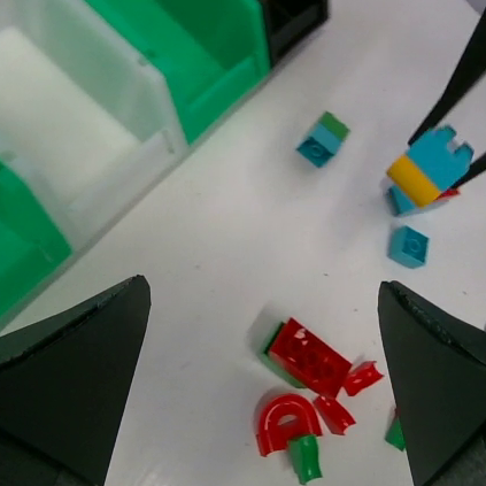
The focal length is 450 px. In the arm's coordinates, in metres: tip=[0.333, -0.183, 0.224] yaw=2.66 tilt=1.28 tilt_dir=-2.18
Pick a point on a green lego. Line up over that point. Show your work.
Green lego: pixel (302, 449)
Going straight down, the gripper lands at: (154, 354)
Error right in the image ≈ 0.108 m
Error up in the image ≈ -0.064 m
Image right, in the arm's axes = (cos(yaw), sin(yaw)) = (cos(2.66), sin(2.66)) = (-0.886, 0.463)
Image up, in the arm's axes = (-sin(yaw), cos(yaw)) = (-0.463, -0.886)
Move = error right * image right + error up * image up = 0.108 * (-0.886, 0.463) + (-0.064) * (-0.463, -0.886) = (-0.066, 0.107) m
Goal = tip + move = (0.333, -0.183) + (-0.066, 0.107) = (0.267, -0.076) m
Distance to move = sqrt((-0.066)^2 + 0.107^2) = 0.126 m
Lined up before moving (within 0.02 m)? 0.126 >= 0.02, so no
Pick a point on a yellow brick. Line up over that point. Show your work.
Yellow brick: pixel (405, 174)
Going straight down, the gripper lands at: (154, 354)
Error right in the image ≈ 0.105 m
Error up in the image ≈ 0.091 m
Image right, in the arm's axes = (cos(yaw), sin(yaw)) = (cos(2.66), sin(2.66)) = (-0.886, 0.463)
Image up, in the arm's axes = (-sin(yaw), cos(yaw)) = (-0.463, -0.886)
Move = error right * image right + error up * image up = 0.105 * (-0.886, 0.463) + 0.091 * (-0.463, -0.886) = (-0.135, -0.032) m
Goal = tip + move = (0.333, -0.183) + (-0.135, -0.032) = (0.198, -0.215) m
Distance to move = sqrt((-0.135)^2 + (-0.032)^2) = 0.139 m
Lined up before moving (within 0.02 m)? 0.139 >= 0.02, so no
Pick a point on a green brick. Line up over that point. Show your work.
Green brick: pixel (329, 120)
Going straight down, the gripper lands at: (154, 354)
Error right in the image ≈ 0.135 m
Error up in the image ≈ 0.226 m
Image right, in the arm's axes = (cos(yaw), sin(yaw)) = (cos(2.66), sin(2.66)) = (-0.886, 0.463)
Image up, in the arm's axes = (-sin(yaw), cos(yaw)) = (-0.463, -0.886)
Move = error right * image right + error up * image up = 0.135 * (-0.886, 0.463) + 0.226 * (-0.463, -0.886) = (-0.224, -0.138) m
Goal = tip + move = (0.333, -0.183) + (-0.224, -0.138) = (0.109, -0.321) m
Distance to move = sqrt((-0.224)^2 + (-0.138)^2) = 0.263 m
Lined up before moving (within 0.02 m)? 0.263 >= 0.02, so no
